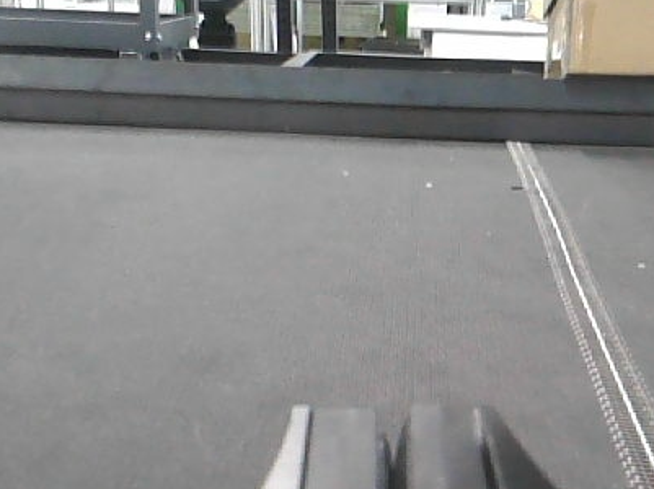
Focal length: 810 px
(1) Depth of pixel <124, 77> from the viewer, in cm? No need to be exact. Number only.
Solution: 102
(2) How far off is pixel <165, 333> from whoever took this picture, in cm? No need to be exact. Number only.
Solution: 51
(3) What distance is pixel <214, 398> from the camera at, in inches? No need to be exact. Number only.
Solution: 17
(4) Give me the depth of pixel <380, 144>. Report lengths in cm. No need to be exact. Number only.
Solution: 97
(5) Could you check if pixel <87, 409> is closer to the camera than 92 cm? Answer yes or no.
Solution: yes
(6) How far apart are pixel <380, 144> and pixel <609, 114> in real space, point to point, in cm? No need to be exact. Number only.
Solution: 28
